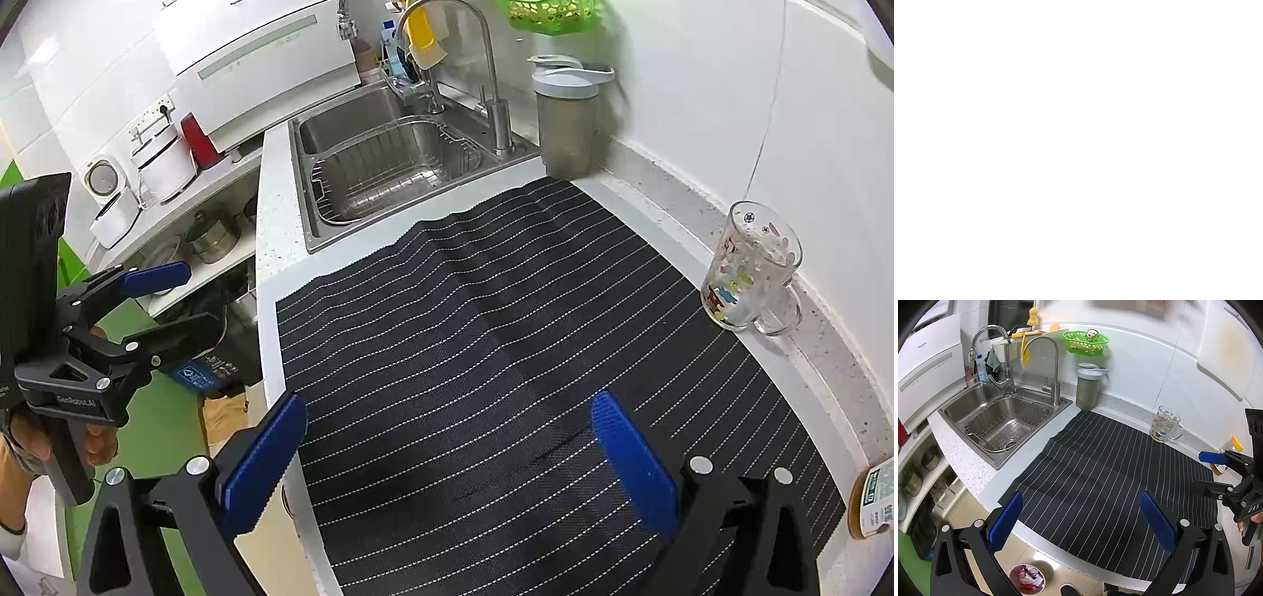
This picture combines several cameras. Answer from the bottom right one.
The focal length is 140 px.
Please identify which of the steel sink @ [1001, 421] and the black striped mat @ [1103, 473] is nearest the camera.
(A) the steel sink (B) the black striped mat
B
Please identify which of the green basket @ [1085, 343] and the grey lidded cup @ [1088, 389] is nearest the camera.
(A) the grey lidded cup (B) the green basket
B
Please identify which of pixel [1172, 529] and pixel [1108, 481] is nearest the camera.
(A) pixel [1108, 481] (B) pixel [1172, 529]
B
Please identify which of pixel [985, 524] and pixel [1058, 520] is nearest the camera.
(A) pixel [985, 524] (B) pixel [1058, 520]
A
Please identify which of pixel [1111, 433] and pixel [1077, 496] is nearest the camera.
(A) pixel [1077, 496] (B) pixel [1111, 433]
A
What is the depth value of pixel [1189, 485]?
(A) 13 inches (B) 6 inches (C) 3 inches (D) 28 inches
A
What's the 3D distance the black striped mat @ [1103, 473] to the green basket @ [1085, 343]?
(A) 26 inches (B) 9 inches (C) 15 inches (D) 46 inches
C
